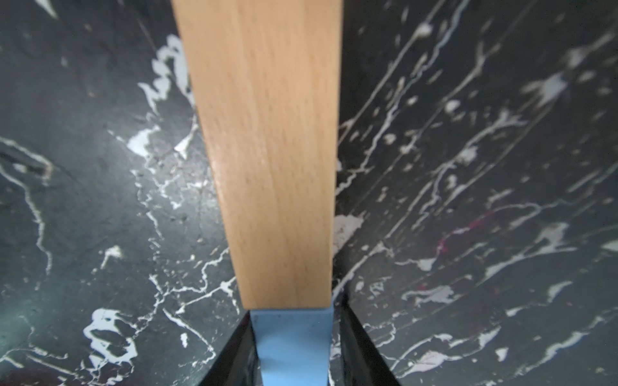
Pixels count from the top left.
<question>What lateral offset separates the short light blue block seen at x=293, y=333 from the gripper's fingertips? Reply in plain English.</question>
<answer>0.3 cm to the left to line up with the short light blue block seen at x=293, y=333.</answer>
<question>Can you tell how far the short light blue block seen at x=293, y=333 is from the camera? Tell me briefly.</question>
<answer>Looks like 7.7 cm.</answer>
